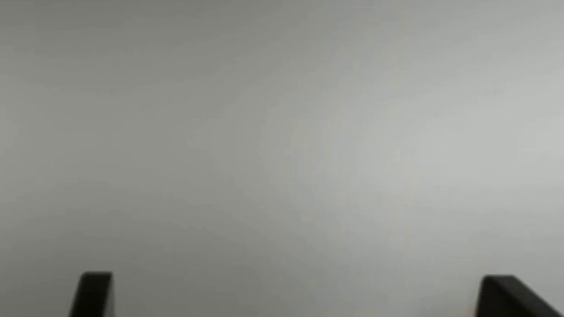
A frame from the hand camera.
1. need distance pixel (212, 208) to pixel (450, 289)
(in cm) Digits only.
18.0
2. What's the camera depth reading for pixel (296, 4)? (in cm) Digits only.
46.0
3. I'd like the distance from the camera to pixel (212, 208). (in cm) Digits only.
48.6
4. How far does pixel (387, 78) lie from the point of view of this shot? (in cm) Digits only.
47.2
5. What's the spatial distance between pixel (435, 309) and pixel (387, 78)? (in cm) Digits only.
17.1
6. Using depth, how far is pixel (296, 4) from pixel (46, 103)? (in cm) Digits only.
18.5
